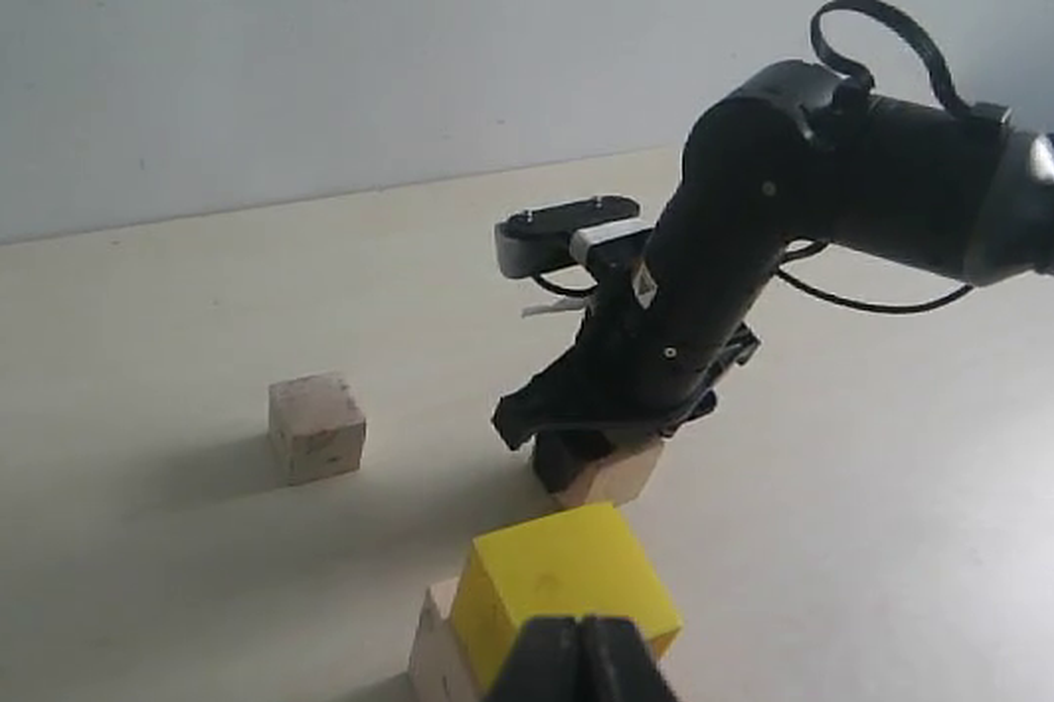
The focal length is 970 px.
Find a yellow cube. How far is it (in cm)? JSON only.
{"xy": [578, 564], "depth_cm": 36.4}
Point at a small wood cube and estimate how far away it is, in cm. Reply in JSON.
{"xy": [315, 416], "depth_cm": 50.5}
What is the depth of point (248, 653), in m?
0.458
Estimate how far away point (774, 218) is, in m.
0.392
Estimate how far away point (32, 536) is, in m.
0.470
